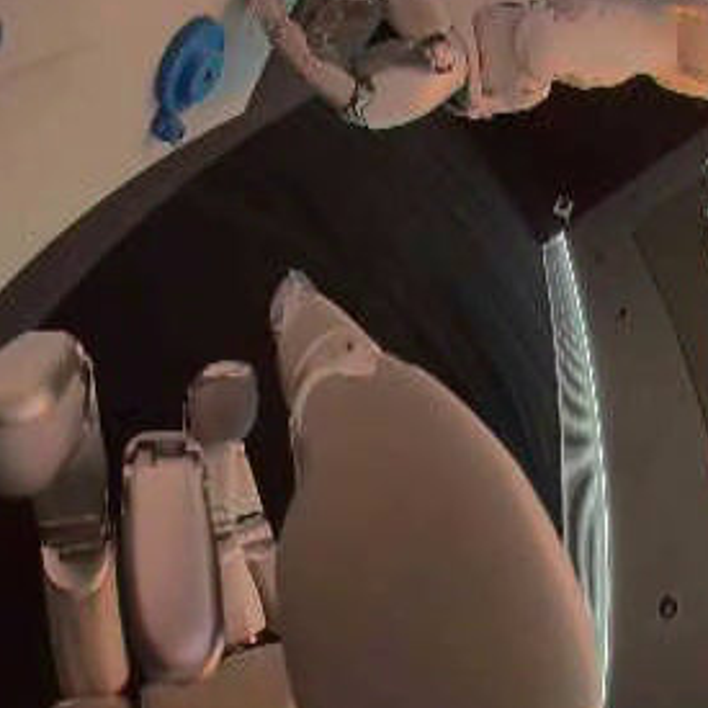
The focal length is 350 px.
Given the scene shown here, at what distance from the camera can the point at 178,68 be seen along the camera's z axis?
185mm

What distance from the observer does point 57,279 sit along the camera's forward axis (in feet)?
0.679

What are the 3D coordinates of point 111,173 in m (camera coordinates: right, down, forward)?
(-0.166, -0.111, 0.201)

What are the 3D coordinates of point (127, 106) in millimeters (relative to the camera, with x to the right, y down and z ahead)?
(-137, -134, 175)

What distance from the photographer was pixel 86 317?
0.239 meters

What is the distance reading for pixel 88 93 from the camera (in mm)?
137

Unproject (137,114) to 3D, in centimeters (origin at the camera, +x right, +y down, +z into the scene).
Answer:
(-13.8, -13.7, 18.9)

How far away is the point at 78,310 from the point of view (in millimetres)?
234

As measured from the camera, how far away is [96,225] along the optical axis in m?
0.237

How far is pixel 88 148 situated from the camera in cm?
16.4

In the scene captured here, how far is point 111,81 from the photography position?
0.487 feet

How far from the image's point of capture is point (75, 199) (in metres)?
0.178
